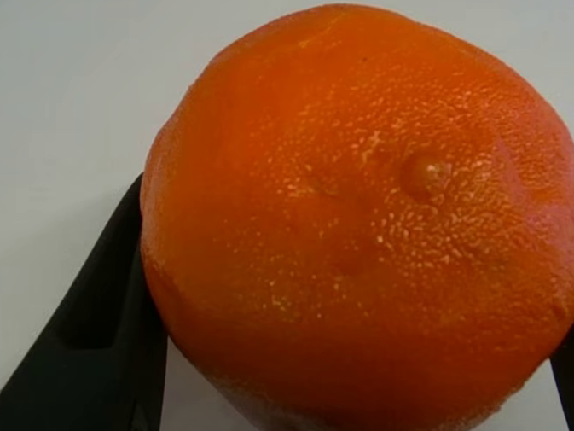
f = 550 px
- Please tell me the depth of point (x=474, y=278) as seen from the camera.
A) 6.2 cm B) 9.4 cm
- A
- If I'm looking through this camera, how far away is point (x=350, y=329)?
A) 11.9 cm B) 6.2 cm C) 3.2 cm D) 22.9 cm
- B
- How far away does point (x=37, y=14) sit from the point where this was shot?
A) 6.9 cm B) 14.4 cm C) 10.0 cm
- B
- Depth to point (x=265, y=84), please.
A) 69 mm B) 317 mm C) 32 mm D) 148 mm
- A
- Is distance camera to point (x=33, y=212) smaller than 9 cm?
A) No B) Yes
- A
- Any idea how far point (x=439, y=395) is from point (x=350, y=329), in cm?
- 1.4 cm
